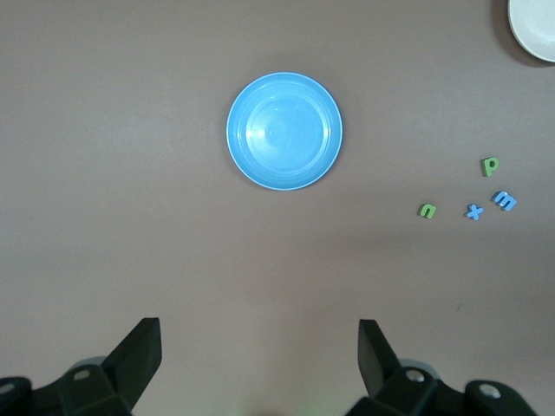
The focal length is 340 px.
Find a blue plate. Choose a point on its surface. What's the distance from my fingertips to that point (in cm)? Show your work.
Where the fingertips would meet: at (259, 338), depth ≈ 16.4 cm
Blue plate: at (284, 131), depth ≈ 59.4 cm
Ahead = object depth − fingertip depth = 59.4 − 16.4 = 43.0 cm
Right of the fingertips ≈ 1.8 cm
Down from the fingertips ≈ -20.4 cm
Total distance = √(ahead² + right² + down²) = √(43.0² + 1.8² + (-20.4)²) = 47.6 cm
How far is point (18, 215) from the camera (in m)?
0.63
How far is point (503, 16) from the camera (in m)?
0.57
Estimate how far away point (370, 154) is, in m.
0.61
